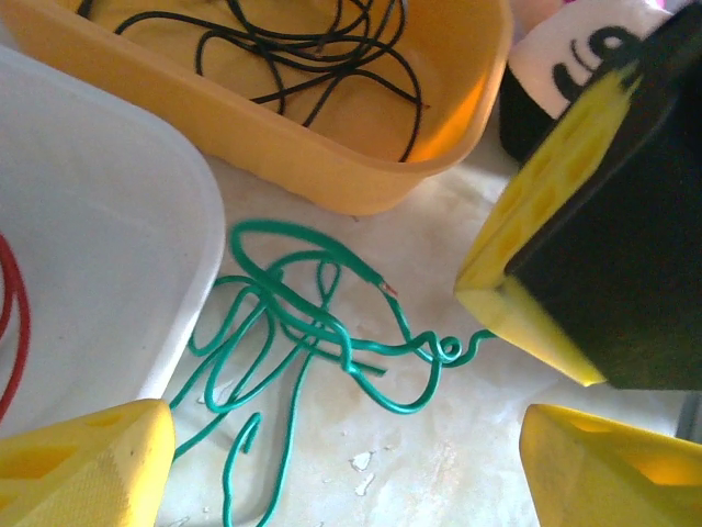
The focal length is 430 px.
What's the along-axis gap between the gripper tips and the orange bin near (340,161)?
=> Roughly 10.2 cm
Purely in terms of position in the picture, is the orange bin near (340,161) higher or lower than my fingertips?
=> Higher
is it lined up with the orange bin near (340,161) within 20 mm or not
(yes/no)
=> No
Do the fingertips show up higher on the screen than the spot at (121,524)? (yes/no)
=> Yes
